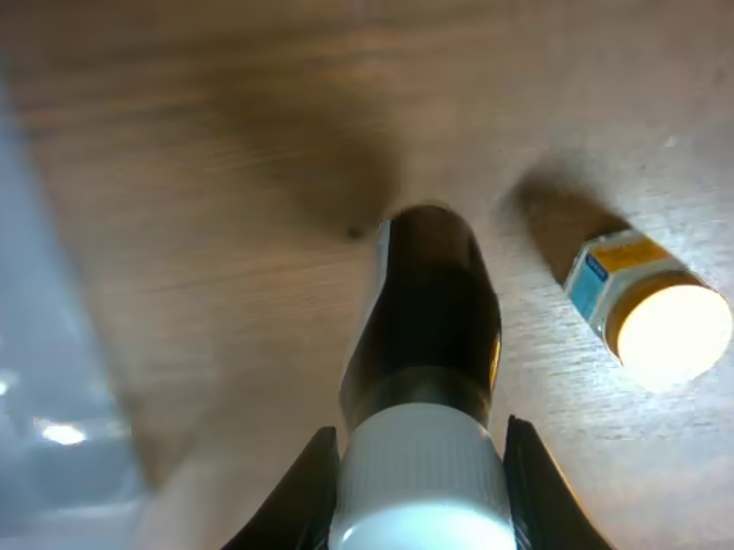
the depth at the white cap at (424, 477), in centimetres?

~7.0 centimetres

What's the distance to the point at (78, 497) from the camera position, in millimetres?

~271 millimetres

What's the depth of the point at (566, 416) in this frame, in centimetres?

~24.2 centimetres

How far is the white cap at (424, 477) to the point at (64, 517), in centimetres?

~28.8 centimetres

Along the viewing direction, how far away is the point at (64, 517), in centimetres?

~27.7 centimetres

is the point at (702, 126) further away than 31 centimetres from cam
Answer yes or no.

no

